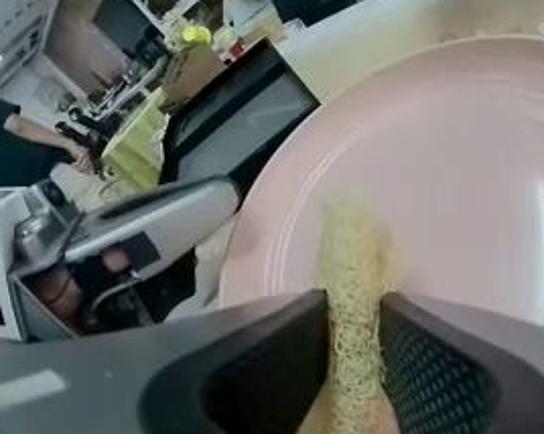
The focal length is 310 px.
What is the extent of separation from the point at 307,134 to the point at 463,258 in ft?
0.493

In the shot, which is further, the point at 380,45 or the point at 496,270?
the point at 380,45

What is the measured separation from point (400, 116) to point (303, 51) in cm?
29.4

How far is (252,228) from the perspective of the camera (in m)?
0.219

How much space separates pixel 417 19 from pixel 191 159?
0.351 meters

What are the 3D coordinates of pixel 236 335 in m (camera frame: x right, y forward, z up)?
(-0.010, 0.080, -0.030)

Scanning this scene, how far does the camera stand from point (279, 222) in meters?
0.219

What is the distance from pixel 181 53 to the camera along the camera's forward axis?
3.153ft

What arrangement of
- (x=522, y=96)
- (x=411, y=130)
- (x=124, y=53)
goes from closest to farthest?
1. (x=522, y=96)
2. (x=411, y=130)
3. (x=124, y=53)

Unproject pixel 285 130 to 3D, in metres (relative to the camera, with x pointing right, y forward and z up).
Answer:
(0.009, 0.252, 0.072)

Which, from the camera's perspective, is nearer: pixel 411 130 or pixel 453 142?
pixel 453 142

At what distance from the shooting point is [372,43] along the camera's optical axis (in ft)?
0.993

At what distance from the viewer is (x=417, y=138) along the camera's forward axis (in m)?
0.182

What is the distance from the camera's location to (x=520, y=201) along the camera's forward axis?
117 millimetres

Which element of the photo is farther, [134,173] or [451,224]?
[134,173]

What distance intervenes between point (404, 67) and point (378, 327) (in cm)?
18.2

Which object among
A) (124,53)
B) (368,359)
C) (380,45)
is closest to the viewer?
(368,359)

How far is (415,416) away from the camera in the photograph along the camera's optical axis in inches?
3.33

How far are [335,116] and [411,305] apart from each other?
0.567 ft

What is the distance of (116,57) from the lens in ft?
12.468

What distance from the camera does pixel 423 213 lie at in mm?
157

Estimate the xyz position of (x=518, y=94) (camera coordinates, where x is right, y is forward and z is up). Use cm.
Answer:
(14.5, 13.3, 6.8)

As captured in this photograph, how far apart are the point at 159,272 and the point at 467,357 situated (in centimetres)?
17.9
